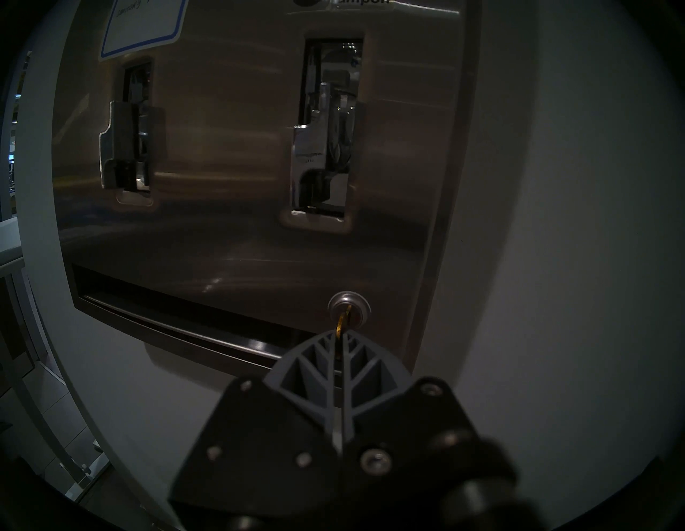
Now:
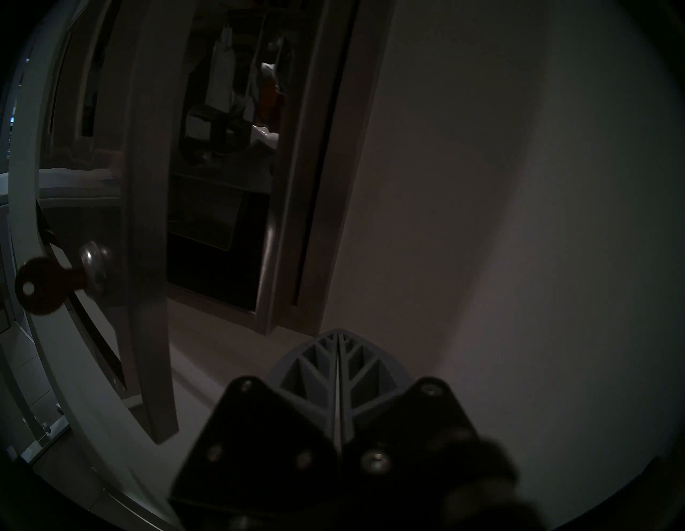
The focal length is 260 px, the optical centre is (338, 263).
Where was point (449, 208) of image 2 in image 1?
[550, 242]
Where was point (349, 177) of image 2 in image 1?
[448, 218]
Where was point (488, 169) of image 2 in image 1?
[584, 201]
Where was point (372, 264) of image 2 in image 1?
[472, 306]
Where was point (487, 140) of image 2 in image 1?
[582, 172]
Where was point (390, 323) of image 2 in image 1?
[489, 361]
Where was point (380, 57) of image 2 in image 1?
[474, 86]
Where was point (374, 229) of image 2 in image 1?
[473, 269]
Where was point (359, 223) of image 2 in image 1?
[457, 265]
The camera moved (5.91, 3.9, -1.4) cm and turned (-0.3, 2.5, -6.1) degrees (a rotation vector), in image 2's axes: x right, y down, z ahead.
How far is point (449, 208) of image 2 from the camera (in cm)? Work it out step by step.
Same point in image 1: (550, 242)
Lens distortion: too large to triangulate
Estimated depth ≈ 18.0 cm
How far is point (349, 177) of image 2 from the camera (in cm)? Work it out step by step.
Same point in image 1: (448, 218)
Lens distortion: small
Without the rotation = (448, 218) rotated by (0.3, -2.5, 6.1) degrees = (439, 229)
Shift in x = 439 − 349 = 90 px
Pixels from centre = 439 − 338 = 101 px
Depth = (focal length × move right − pixels from centre × move ahead) ÷ shift = (260 × 5.91 − 101 × (-1.4)) ÷ 90 = (1536.6 − (-141.4)) ÷ 90 = 1678 ÷ 90 = 18.6 cm
